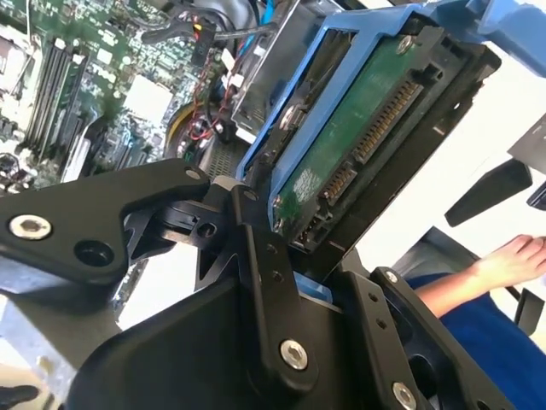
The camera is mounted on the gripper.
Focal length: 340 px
Input: Tell me the distance from the viewpoint to pixel (430, 13).
Output: 8.7 cm
Input: Kindly provide the distance between pixel (265, 251) and pixel (287, 283).
Output: 1.1 cm
Input: Could you figure out which of pixel (512, 272) and pixel (437, 15) is farther away?
Output: pixel (512, 272)
